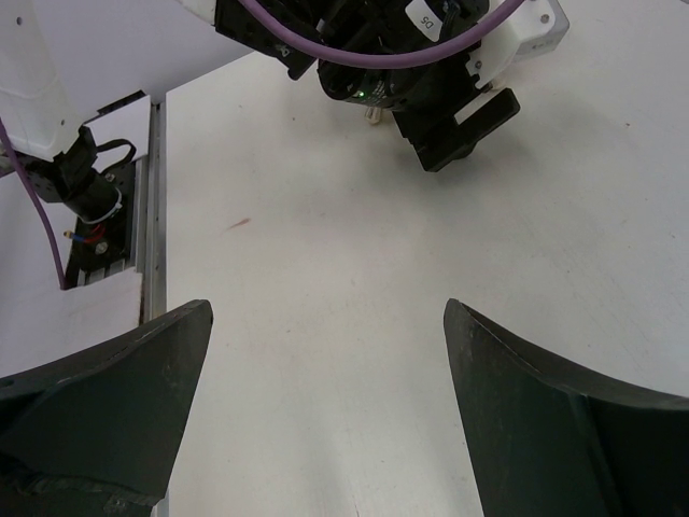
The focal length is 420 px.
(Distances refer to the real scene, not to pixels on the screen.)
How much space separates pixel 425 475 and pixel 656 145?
37.5cm

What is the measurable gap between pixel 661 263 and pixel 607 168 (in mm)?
113

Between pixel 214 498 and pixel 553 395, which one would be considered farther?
pixel 214 498

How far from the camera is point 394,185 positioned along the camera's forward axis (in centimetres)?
47.6

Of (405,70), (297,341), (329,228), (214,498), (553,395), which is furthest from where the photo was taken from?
(329,228)

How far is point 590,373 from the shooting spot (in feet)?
0.28

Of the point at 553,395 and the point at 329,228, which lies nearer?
the point at 553,395

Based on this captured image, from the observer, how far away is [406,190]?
46.7 cm

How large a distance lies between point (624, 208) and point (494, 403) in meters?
0.36

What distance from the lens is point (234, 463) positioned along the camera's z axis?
35.5 centimetres

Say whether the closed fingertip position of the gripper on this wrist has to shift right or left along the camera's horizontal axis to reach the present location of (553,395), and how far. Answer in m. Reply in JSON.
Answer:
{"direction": "right", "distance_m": 0.043}

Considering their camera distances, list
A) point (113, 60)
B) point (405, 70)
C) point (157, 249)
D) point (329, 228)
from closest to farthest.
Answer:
point (405, 70) < point (329, 228) < point (157, 249) < point (113, 60)

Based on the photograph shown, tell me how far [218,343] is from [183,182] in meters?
0.28

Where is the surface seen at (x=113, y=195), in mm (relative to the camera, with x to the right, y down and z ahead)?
(-320, -96, 579)

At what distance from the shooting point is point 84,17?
2.234 ft

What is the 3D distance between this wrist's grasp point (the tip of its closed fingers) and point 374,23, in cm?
22.3

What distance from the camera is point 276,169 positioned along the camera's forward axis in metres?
0.56

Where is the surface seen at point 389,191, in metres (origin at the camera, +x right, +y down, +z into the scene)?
(0.050, -0.083, 0.475)

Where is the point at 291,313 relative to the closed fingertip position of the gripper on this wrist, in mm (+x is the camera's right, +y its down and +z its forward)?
(-47, 33, 273)

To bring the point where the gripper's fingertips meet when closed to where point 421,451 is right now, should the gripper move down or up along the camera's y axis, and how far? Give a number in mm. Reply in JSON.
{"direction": "down", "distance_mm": 125}

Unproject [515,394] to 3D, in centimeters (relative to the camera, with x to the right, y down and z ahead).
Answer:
(3.7, 2.8, 9.1)

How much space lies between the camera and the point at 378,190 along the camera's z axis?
48.0 centimetres

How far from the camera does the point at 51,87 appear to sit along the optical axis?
1.385 feet

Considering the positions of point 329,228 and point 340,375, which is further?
point 329,228

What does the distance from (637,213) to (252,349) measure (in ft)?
1.23

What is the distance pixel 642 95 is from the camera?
1.450 ft

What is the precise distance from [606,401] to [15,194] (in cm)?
92.8
